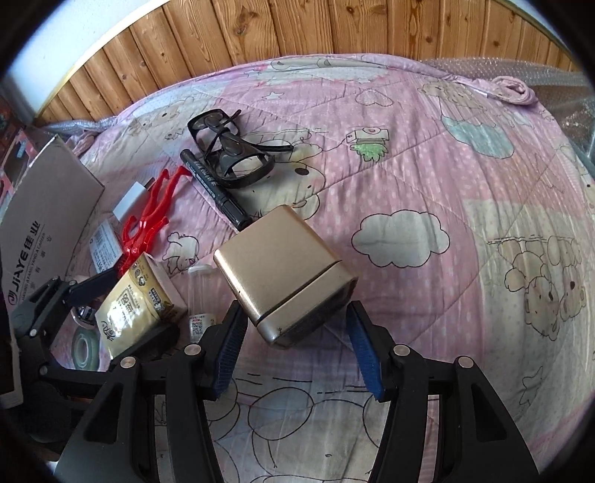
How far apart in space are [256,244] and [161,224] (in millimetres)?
116

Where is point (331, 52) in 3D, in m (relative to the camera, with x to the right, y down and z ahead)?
(0.062, -0.329, 0.282)

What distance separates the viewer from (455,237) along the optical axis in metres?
0.133

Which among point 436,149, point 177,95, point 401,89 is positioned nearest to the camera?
point 436,149

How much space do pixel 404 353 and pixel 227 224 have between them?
0.475 feet

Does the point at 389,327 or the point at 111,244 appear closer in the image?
the point at 389,327

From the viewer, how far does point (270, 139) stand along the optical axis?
0.208m

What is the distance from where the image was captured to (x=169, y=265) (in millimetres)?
159

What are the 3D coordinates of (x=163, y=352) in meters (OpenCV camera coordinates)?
(-0.085, 0.068, 0.118)

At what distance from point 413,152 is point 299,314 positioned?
178 millimetres

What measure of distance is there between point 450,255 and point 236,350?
14.2 centimetres

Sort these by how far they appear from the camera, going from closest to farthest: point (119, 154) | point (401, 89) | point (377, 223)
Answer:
point (377, 223) < point (401, 89) < point (119, 154)

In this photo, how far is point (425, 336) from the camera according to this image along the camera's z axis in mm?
110

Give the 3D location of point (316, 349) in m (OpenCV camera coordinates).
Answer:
(0.012, 0.058, 0.119)

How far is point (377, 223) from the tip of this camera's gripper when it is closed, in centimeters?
7.8

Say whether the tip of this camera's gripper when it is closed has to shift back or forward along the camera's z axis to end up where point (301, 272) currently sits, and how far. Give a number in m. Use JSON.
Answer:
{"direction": "back", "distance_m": 0.035}

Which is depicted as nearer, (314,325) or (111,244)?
(314,325)

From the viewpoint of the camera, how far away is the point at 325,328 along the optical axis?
124 millimetres

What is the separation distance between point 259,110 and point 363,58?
0.707 feet

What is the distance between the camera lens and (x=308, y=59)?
0.939 feet

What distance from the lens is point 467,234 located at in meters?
0.132

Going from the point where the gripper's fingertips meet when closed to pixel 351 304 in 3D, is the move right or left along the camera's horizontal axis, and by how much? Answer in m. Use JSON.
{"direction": "right", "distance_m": 0.027}

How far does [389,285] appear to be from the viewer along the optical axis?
0.128 meters

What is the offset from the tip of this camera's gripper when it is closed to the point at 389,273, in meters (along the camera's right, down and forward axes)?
(0.057, -0.020, 0.002)

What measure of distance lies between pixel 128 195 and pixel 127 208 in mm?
20

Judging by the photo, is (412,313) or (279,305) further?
(412,313)

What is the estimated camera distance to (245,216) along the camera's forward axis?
0.518 feet
